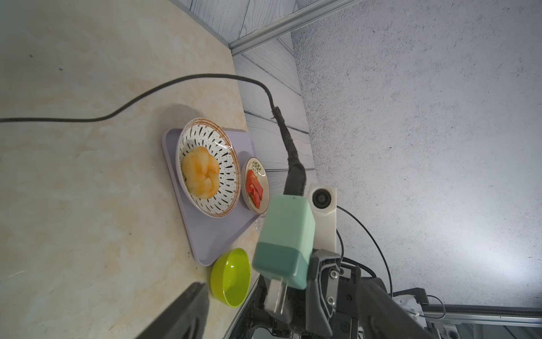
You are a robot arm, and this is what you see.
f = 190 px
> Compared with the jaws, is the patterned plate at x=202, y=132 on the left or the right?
Left
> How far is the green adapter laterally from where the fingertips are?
Right by 0.3 cm
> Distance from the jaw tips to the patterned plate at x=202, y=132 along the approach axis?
35.7 cm
